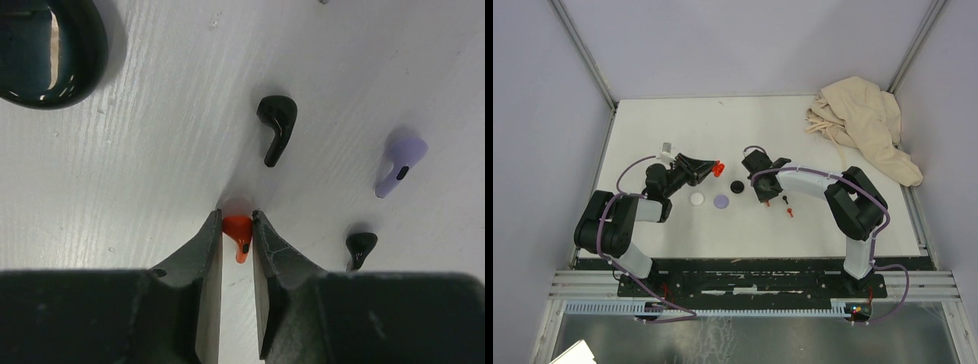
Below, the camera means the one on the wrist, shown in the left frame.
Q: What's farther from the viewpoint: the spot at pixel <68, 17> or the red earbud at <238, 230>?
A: Looks like the red earbud at <238, 230>.
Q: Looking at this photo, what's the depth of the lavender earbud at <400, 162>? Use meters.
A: Somewhere near 0.132 meters.
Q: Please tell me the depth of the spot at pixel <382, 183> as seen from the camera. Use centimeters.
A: I'd say 14.4 centimeters.
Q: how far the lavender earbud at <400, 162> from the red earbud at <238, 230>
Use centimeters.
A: Close to 8.0 centimeters.
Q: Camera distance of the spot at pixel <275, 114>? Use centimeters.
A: Approximately 11.9 centimeters.
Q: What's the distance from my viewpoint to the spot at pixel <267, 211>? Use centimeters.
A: Depth: 15.3 centimeters.
